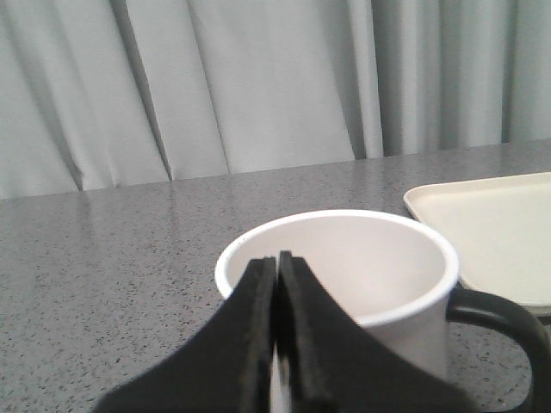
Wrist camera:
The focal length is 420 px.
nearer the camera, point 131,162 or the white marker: no white marker in view
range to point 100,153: 63.3cm
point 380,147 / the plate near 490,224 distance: 29.2cm
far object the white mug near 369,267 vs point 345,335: the white mug near 369,267
